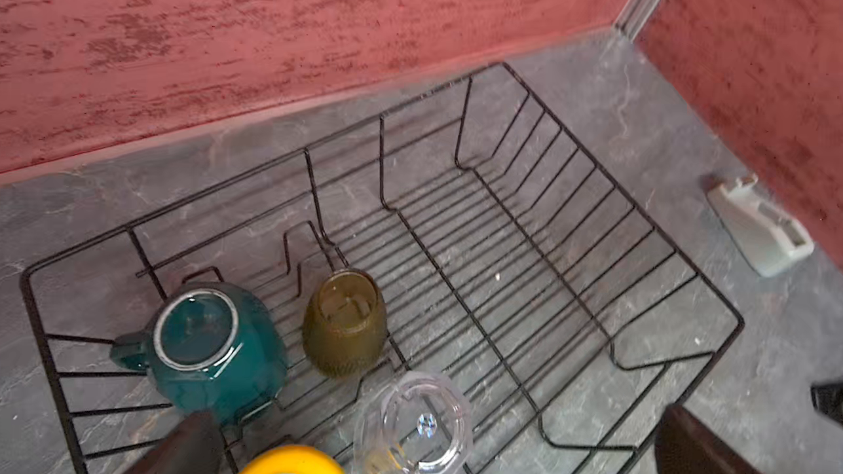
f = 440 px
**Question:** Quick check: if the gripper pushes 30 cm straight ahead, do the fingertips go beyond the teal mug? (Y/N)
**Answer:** Y

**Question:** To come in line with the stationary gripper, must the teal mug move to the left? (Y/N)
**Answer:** N

